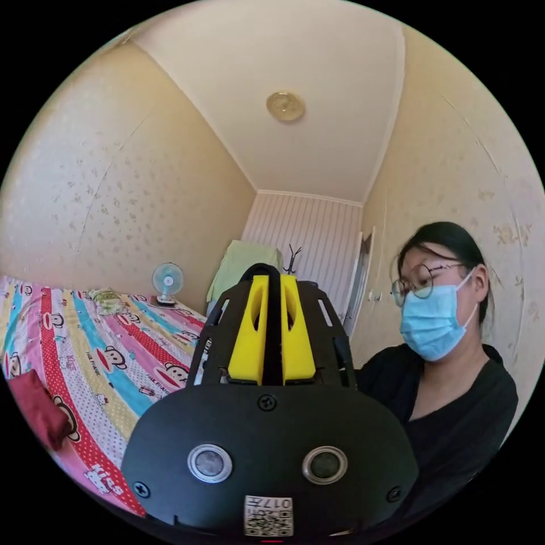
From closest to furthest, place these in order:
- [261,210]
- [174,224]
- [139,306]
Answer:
[139,306] → [174,224] → [261,210]

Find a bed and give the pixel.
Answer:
(102, 352)

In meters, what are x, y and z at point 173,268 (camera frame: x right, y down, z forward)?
(-1.162, -0.101, 1.593)

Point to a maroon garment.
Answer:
[37,406]

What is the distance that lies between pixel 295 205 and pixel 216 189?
1.452m

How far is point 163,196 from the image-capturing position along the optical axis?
1432 millimetres

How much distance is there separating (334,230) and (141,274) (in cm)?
287.8

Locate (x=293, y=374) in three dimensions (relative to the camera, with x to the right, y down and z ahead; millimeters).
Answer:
(7, 41, 61)

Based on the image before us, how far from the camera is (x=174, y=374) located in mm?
687

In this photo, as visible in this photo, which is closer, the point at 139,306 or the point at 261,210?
the point at 139,306

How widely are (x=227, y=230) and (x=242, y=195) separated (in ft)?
2.393

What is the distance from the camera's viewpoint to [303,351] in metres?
0.069

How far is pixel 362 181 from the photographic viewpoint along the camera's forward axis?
1941 millimetres

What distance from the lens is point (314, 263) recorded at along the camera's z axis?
2.602 meters

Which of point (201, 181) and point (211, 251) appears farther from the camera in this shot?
point (211, 251)

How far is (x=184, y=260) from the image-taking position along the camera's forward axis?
2.008 meters

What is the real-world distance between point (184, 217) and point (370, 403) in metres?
2.307

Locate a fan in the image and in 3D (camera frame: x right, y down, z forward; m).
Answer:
[168,281], at (-1.209, 0.040, 1.569)

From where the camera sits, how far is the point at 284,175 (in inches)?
93.11

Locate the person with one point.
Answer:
(448,363)

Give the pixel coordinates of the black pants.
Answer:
(272,331)

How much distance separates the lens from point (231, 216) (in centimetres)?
261.1
